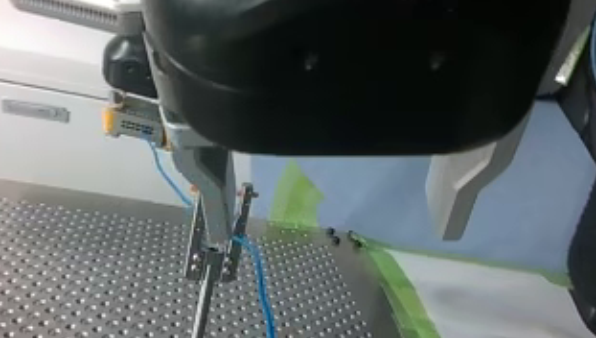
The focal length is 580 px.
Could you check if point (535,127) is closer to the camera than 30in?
no
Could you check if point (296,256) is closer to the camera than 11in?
no
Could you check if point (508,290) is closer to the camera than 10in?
no
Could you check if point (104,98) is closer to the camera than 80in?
yes
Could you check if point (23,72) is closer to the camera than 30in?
no
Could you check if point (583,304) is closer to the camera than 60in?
yes
